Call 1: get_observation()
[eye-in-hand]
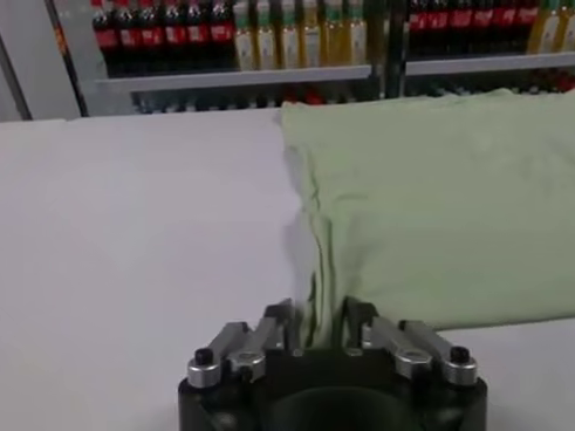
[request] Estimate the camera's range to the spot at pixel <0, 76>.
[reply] ~186.2 centimetres.
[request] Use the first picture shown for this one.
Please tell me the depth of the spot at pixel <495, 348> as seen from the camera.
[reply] ~22.9 centimetres.
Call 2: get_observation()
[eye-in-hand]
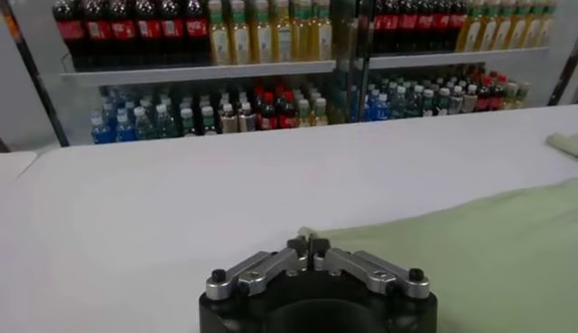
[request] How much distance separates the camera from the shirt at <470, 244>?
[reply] ~24.1 centimetres.
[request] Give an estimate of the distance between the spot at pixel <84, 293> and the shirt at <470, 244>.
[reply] ~29.1 centimetres.
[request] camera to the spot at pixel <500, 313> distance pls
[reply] ~19.2 centimetres.
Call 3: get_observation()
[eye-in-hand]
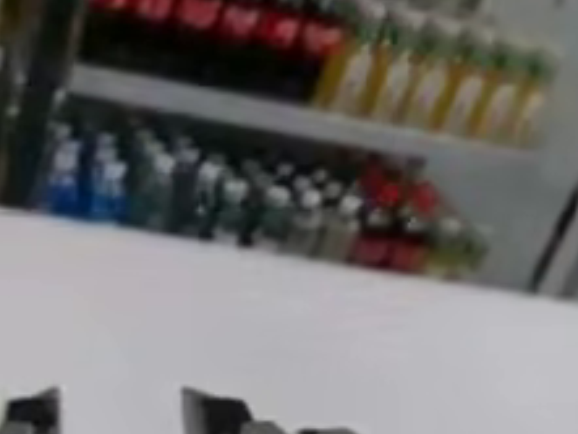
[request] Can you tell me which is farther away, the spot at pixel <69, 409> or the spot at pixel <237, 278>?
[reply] The spot at pixel <237, 278>.
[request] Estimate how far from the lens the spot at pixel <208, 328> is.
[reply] ~53.5 centimetres.
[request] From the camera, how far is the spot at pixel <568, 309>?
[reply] ~78.5 centimetres.
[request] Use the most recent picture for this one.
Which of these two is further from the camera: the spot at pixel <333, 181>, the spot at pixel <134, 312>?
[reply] The spot at pixel <333, 181>.
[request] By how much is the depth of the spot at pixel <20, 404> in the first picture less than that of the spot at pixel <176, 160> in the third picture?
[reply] 125.4 centimetres.
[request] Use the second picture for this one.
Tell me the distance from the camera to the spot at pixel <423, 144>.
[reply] ~37.9 centimetres.
